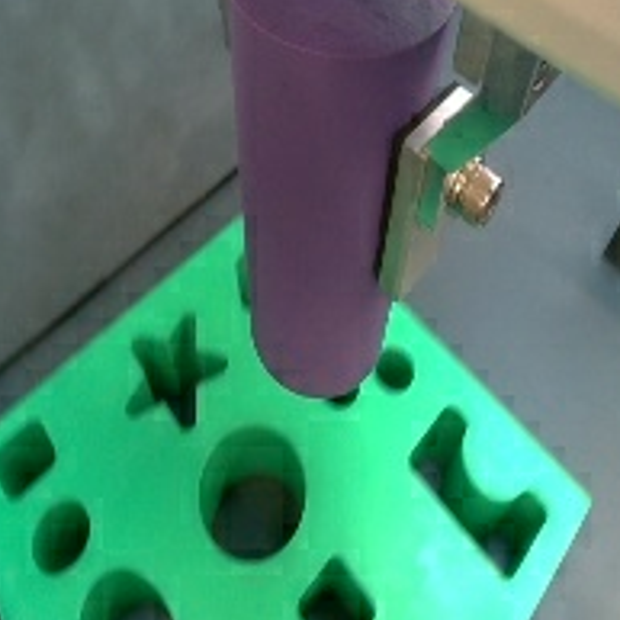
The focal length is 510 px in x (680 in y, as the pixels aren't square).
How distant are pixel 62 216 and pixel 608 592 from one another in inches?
14.56

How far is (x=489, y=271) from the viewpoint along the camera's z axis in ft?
1.22

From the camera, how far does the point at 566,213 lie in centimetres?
40.1

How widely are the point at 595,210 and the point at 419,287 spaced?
16.2cm

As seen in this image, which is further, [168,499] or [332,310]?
[168,499]

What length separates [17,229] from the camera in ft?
1.04

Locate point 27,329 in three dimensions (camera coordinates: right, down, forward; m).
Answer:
(-0.187, 0.010, 0.326)

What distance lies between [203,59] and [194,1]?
0.03m

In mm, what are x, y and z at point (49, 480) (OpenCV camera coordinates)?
(-126, 62, 240)

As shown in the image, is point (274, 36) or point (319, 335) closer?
point (274, 36)

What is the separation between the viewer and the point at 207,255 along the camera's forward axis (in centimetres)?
30.6

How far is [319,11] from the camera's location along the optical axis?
100 millimetres

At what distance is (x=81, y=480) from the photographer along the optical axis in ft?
0.79

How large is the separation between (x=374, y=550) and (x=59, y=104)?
285 millimetres

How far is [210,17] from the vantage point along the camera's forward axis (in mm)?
384

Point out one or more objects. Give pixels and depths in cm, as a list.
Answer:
- cylinder (326, 155): 10.7 cm
- board (97, 493): 23.8 cm

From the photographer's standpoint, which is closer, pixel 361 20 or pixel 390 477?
pixel 361 20

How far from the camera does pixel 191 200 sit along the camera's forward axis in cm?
38.7
